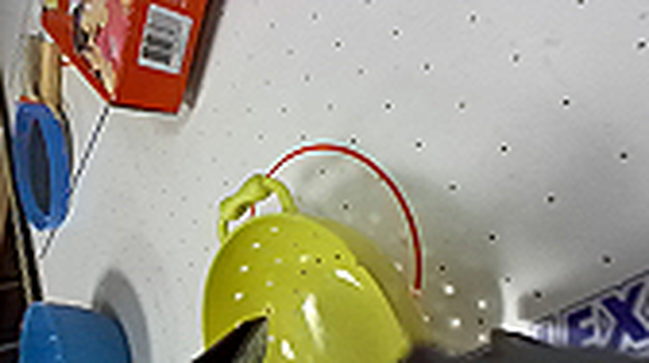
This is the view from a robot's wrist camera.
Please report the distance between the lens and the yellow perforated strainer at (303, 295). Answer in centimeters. 18.9
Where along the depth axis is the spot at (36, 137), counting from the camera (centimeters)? 54.4
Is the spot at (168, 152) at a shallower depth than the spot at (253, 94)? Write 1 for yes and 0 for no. 0
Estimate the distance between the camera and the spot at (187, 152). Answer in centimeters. 29.3
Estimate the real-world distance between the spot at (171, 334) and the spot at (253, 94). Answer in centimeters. 22.5
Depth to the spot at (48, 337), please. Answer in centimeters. 38.2
